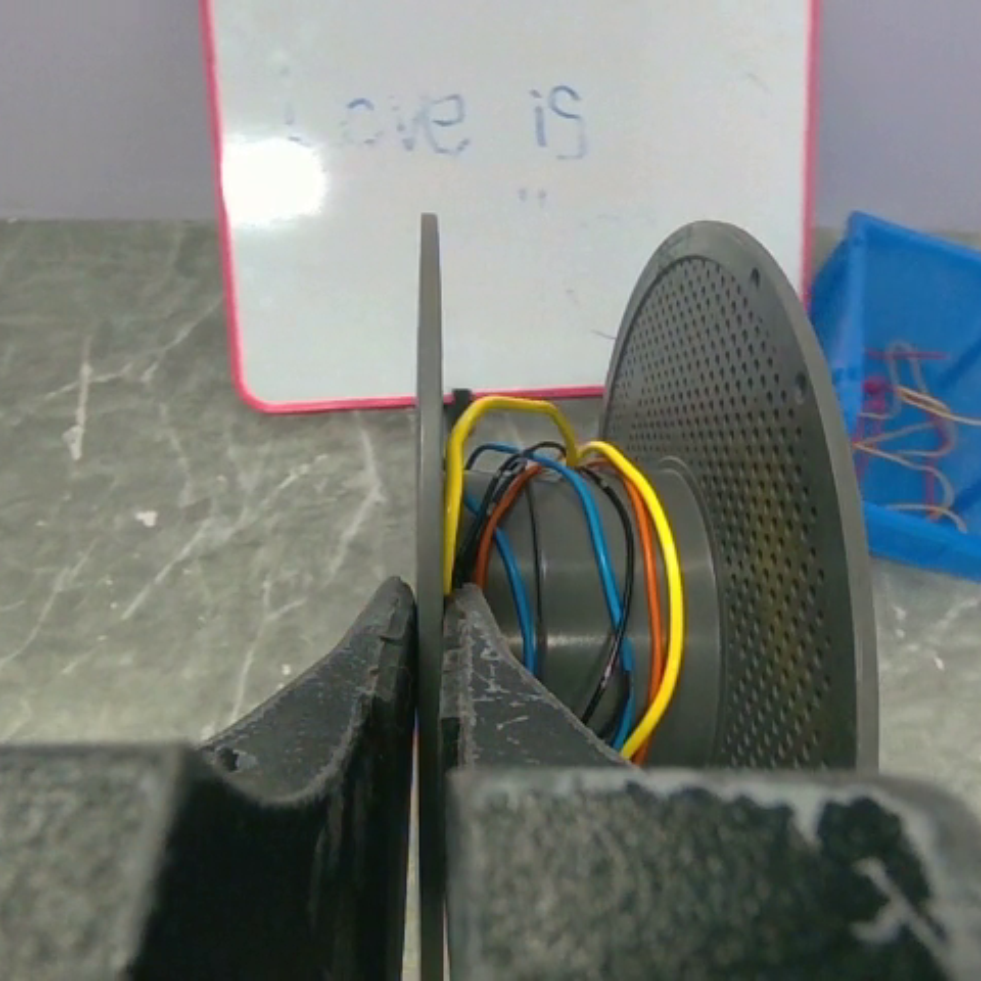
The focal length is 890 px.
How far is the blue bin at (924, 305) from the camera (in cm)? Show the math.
Real size ≈ 26.3 cm
Edge pixels: (915, 231), (969, 576)
Size in the image = sqrt((969 - 915)^2 + (576 - 231)^2) = 349 px
Distance from the camera = focal length * real size / size in the image = 890 * 26.3 / 349 = 67.1 cm
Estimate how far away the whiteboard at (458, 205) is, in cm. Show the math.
Real size ≈ 41.5 cm
Edge pixels: (221, 205), (808, 205)
Size in the image = 808 - 221 = 587 px
Distance from the camera = focal length * real size / size in the image = 890 * 41.5 / 587 = 62.9 cm
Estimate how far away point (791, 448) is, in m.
0.158
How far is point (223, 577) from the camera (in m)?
0.550
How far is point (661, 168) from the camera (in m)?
0.617
